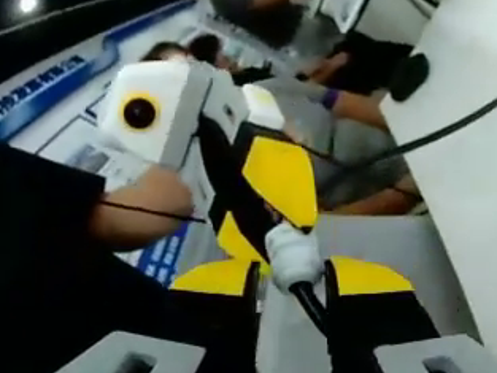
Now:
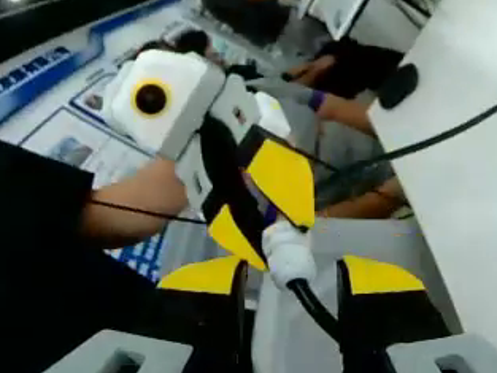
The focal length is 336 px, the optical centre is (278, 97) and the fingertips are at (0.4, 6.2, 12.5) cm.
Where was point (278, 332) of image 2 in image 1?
[281, 336]
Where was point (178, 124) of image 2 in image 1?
[173, 133]
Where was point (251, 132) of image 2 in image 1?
[242, 129]
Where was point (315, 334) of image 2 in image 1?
[315, 337]
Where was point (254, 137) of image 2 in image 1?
[245, 134]
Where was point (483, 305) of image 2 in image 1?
out of view
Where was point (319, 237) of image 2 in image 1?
[327, 237]
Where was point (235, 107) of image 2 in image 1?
[225, 104]
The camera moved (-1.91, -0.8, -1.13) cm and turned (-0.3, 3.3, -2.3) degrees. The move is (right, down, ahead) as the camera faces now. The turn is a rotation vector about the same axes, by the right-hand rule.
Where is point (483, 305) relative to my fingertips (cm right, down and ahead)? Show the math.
Match in image 1: out of view, so can't triangulate
Depth by eye ~ 21.6 cm
Right of the camera ~ 18.4 cm
Down from the camera ~ 18.7 cm
Offset = (right, down, depth) - fingertips = (18.4, 18.7, 21.6) - (0.4, 6.2, 12.5) = (18.0, 12.5, 9.1) cm
Would the fingertips close on that exact spot? no
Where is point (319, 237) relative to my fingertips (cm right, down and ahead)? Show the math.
Match in image 1: (327, 237)
Lens distortion: significant, but it mostly cancels in the depth
With the camera's turn undone = (327, 237) rotated by (0.3, -3.3, 2.3) degrees = (302, 236)
Disparity in x = 302 - 319 = -17 px
Pixels from centre = 302 - 278 = 24 px
Depth = (focal length * move right - pixels from centre * move ahead) / disparity = (336 * (-1.91) - 24 * (-1.13)) / (-17) = (-641.76 - (-27.12)) / (-17) = -614.64 / (-17) = 36.2 cm
Right of the camera ~ 4.8 cm
Down from the camera ~ 16.1 cm
Offset = (right, down, depth) - fingertips = (4.8, 16.1, 36.2) - (0.4, 6.2, 12.5) = (4.4, 9.9, 23.7) cm
Would the fingertips close on that exact spot? no
